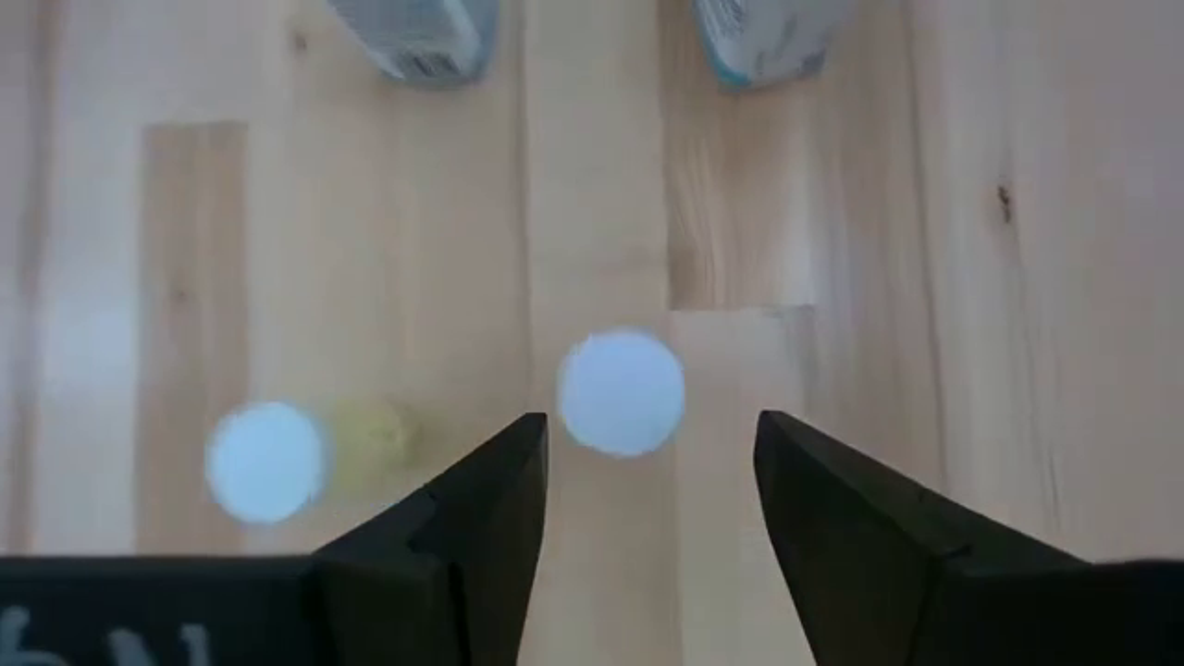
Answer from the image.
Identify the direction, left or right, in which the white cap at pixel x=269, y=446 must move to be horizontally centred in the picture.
right
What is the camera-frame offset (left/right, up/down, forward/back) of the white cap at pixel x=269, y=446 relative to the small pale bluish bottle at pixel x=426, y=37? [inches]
0.9 left, 4.2 down, 1.5 back
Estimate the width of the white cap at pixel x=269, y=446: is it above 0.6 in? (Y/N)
Y
